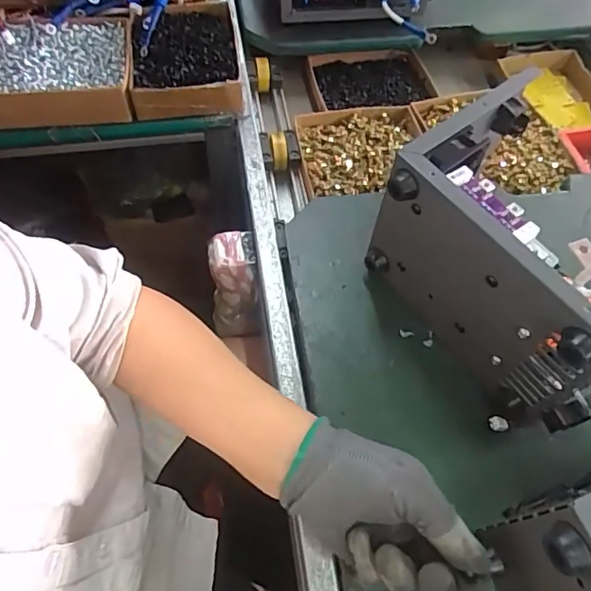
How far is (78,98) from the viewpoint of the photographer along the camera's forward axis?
1.840 feet

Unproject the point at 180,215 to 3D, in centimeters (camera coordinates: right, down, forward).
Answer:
(-22.4, -15.8, 98.9)

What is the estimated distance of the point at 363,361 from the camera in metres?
0.47

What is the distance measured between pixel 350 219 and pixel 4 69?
1.470ft

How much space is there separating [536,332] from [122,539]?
1.131 feet

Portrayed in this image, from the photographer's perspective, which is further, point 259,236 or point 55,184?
point 55,184

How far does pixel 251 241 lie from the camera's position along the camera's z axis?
1.806ft

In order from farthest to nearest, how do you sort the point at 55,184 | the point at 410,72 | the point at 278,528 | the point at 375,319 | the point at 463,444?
the point at 55,184
the point at 410,72
the point at 278,528
the point at 375,319
the point at 463,444

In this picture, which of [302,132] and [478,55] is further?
[478,55]

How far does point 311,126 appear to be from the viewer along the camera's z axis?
665mm

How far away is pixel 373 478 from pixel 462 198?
0.20 metres

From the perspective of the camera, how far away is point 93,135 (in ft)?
1.97

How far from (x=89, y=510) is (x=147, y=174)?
2.092 feet

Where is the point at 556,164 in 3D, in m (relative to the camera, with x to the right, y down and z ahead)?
(0.334, -0.168, 0.651)

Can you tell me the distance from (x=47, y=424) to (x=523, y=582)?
322mm

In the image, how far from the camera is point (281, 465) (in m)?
0.35

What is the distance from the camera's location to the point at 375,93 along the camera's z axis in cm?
72.9

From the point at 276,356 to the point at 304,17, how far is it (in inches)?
19.46

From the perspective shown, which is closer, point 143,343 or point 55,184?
point 143,343

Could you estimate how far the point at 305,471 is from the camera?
337 mm

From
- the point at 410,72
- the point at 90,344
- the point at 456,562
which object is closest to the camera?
the point at 456,562

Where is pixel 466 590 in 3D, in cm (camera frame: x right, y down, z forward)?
(10.4, 17.9, 33.0)

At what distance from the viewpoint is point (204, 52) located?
62.9cm
